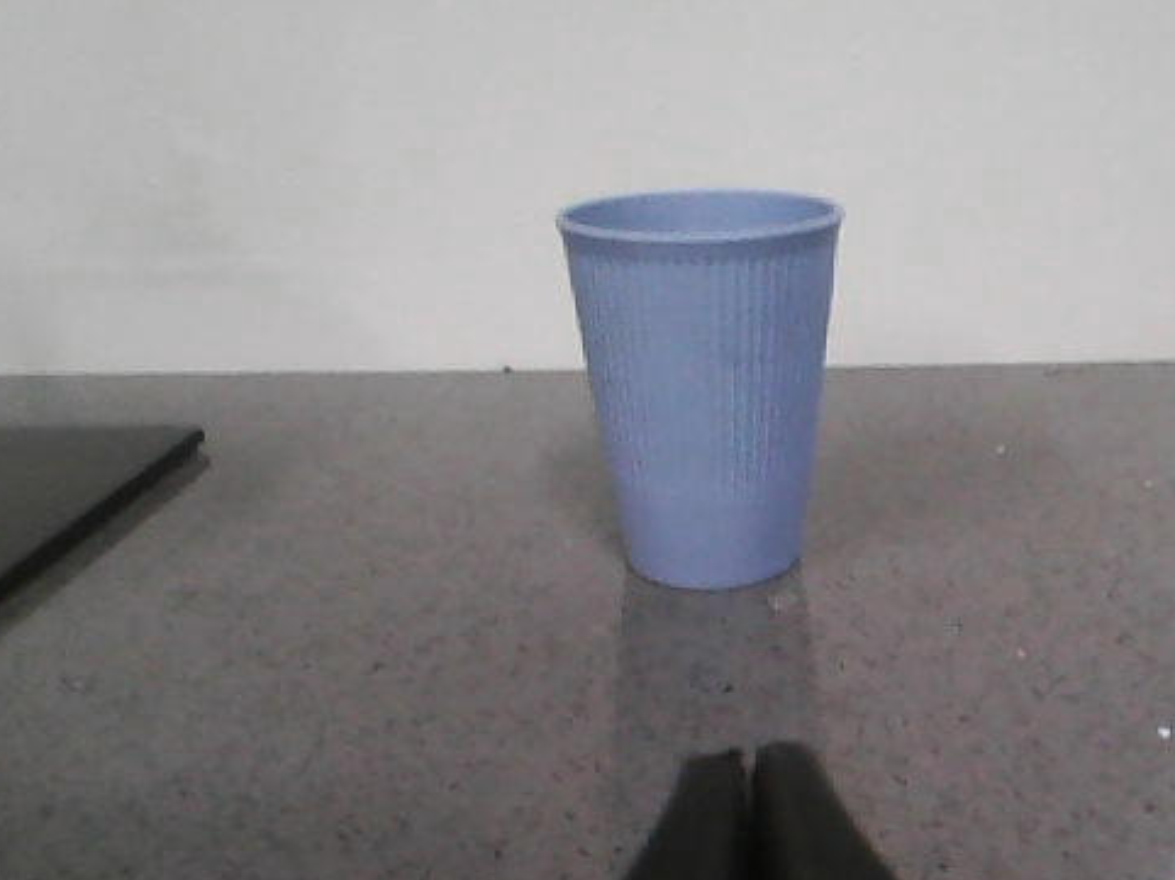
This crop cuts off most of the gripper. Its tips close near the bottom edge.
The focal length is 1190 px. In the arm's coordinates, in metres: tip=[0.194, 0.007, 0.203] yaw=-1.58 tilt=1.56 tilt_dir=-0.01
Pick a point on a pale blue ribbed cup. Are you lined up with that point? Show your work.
Pale blue ribbed cup: at (703, 288)
Spot straight below the gripper: below the picture
Gap right in the picture: about -0.011 m
Gap up in the picture: about 0.208 m
Picture right, in the arm's axes = (cos(yaw), sin(yaw)) = (cos(-1.58), sin(-1.58)) = (-0.009, -1.000)
Picture up, in the arm's axes = (-sin(yaw), cos(yaw)) = (1.000, -0.009)
Move = gap right * picture right + gap up * picture up = -0.011 * (-0.009, -1.000) + 0.208 * (1.000, -0.009) = (0.208, 0.009) m
New position = tip + move = (0.194, 0.007) + (0.208, 0.009) = (0.402, 0.016) m
Distance to move = sqrt(0.208^2 + 0.009^2) = 0.208 m
Lined up (within 0.02 m)? 0.208 >= 0.02, so no
